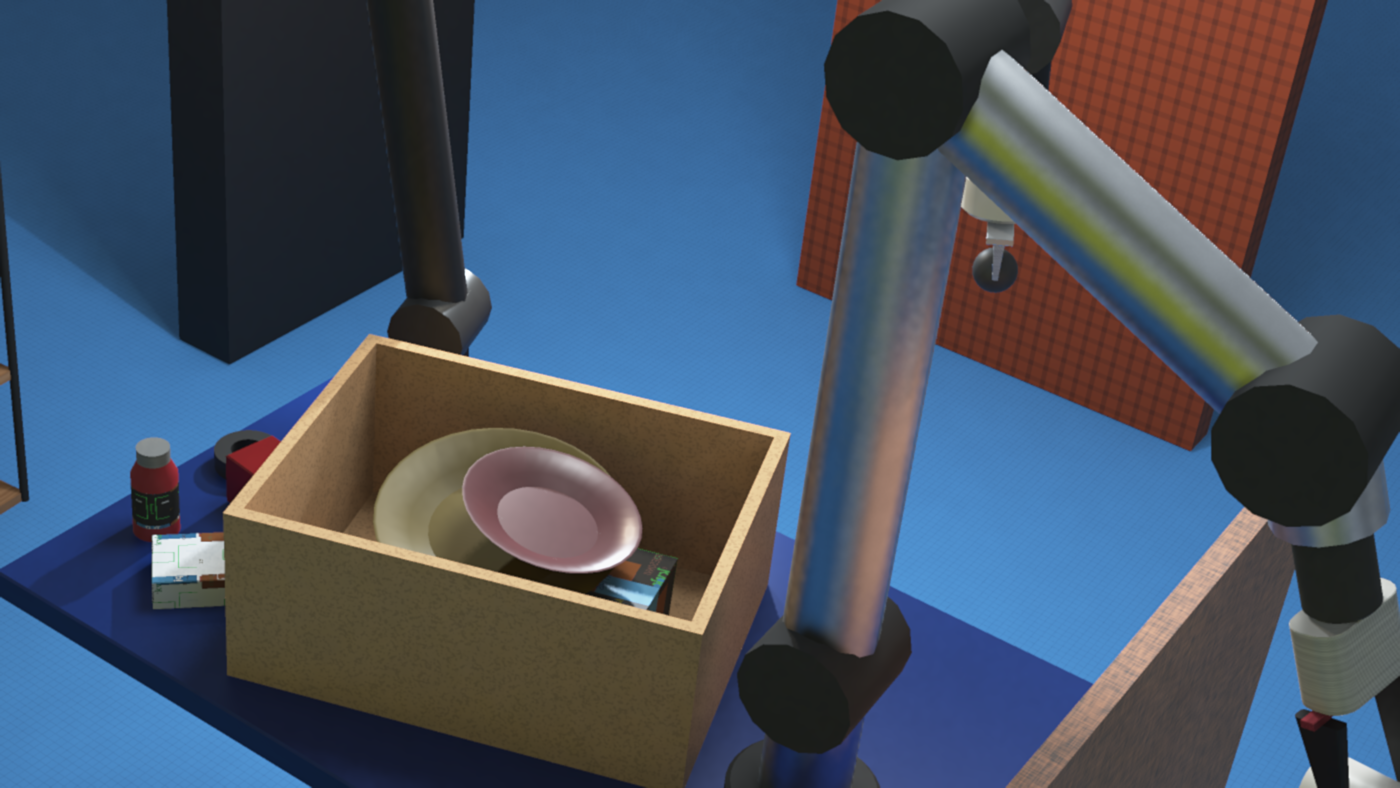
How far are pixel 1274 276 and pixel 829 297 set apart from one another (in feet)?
2.937

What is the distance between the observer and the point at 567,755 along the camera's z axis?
5.690ft

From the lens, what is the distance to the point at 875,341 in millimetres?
1430

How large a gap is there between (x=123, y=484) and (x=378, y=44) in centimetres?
141.2

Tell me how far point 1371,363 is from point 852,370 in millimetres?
342

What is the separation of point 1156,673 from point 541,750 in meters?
0.542

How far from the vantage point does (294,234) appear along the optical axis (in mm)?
3404

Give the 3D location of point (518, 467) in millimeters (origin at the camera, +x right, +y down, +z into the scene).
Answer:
(-157, 64, 1836)

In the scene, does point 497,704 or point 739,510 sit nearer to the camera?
point 497,704

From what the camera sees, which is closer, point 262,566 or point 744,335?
point 262,566

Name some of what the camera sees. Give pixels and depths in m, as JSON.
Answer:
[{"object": "ball", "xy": [986, 268], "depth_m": 1.850}, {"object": "plate", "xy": [552, 509], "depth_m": 1.819}]

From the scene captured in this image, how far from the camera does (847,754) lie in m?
1.644

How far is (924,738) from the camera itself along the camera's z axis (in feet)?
5.949

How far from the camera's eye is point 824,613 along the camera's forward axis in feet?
5.111

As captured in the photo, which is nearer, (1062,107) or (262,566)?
(1062,107)

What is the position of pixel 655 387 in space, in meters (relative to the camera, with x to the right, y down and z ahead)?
(-0.073, -0.011, 3.470)

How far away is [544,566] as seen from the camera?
1.733 metres

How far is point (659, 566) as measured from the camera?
1850mm
